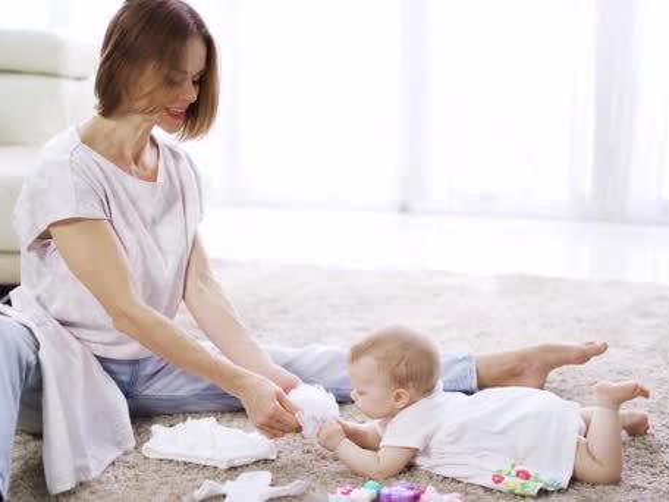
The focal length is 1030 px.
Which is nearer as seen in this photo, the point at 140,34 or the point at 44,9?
the point at 140,34

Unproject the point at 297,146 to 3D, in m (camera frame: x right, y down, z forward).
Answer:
(-0.16, -0.46, 4.50)

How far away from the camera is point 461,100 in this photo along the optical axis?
424 cm

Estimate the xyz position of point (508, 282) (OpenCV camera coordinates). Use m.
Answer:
(0.50, 0.09, 2.99)

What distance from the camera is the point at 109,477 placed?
161 cm

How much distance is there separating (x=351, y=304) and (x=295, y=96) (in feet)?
6.24

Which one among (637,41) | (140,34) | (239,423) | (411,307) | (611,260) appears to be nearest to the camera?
(140,34)

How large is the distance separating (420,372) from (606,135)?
271cm

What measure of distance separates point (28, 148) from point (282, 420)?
1707 mm

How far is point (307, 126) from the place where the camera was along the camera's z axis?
4.47 metres

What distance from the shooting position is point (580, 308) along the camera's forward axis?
8.84 ft

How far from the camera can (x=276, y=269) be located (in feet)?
10.4

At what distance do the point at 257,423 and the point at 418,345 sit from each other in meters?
0.27

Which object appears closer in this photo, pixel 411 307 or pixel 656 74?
pixel 411 307

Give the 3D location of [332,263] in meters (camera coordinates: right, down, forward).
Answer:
(-0.01, 0.04, 3.32)

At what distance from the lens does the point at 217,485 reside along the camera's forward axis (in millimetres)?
1538

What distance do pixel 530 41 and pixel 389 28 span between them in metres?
0.59

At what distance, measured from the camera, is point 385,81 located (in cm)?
436

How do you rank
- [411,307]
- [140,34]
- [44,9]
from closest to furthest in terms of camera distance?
[140,34] → [411,307] → [44,9]

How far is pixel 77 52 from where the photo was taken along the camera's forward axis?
3105mm

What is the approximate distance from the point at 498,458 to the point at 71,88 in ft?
6.62

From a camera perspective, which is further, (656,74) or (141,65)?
(656,74)

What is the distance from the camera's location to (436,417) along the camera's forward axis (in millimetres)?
1627
